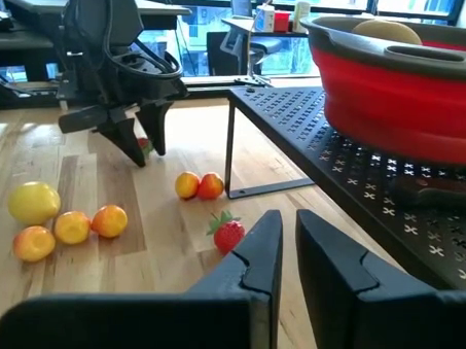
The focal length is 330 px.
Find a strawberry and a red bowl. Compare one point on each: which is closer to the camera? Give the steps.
Strawberry: at (226, 229), depth: about 32.3 cm
Red bowl: at (445, 116), depth: about 18.6 cm
Depths: 18.6 < 32.3
Closer to the camera: red bowl
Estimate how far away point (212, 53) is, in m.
3.50
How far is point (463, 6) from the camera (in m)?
3.92
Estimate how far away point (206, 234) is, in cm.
35.2
